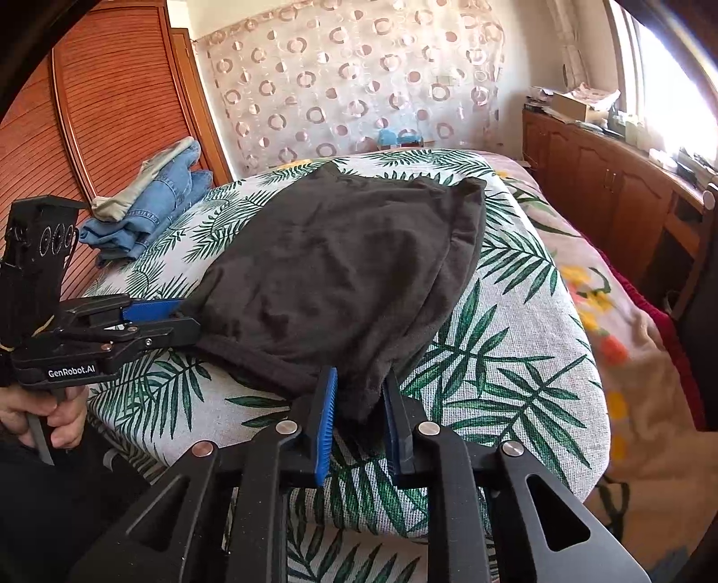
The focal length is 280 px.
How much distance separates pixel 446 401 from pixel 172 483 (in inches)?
4.70

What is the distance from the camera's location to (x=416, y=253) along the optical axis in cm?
17.6

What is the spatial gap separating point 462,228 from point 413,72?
206.8cm

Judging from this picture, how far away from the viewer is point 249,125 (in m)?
1.862

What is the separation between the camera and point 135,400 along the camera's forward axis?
16.1 centimetres

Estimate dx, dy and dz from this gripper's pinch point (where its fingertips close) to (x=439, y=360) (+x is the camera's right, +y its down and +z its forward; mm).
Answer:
(43, -10, 14)

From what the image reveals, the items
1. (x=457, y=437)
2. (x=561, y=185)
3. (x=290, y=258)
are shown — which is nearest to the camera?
(x=457, y=437)

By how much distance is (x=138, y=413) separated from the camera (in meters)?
0.152

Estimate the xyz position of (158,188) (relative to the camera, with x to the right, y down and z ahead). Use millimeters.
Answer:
(-333, -206, 358)

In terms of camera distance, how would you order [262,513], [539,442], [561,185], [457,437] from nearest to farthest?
[262,513], [457,437], [539,442], [561,185]

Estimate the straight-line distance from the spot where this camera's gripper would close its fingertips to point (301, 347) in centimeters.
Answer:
4.4

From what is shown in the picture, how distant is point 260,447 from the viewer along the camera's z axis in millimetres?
68

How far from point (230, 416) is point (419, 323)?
12.1 centimetres

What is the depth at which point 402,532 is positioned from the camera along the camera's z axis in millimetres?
91

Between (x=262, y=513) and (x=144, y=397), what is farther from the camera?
(x=144, y=397)

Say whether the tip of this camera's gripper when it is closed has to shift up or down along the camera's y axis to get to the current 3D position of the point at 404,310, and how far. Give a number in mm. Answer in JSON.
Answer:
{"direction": "up", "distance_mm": 36}

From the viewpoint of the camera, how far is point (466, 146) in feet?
5.631

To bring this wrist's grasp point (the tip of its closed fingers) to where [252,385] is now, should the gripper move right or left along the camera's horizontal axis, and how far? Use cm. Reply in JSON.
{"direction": "left", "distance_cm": 6.3}

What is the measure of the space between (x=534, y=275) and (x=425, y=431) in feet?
0.497

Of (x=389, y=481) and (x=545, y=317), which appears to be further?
(x=545, y=317)

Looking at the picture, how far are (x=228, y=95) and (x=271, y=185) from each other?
2241mm

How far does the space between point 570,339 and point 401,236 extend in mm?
132

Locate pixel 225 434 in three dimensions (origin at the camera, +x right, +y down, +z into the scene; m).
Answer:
(-0.074, 0.071, 0.137)

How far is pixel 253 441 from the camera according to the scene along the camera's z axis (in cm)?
7.0

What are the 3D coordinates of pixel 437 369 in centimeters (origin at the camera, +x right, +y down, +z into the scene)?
(4.3, 3.1, 14.0)

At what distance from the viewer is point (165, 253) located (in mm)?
333

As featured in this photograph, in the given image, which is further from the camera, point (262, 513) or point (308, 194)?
point (308, 194)
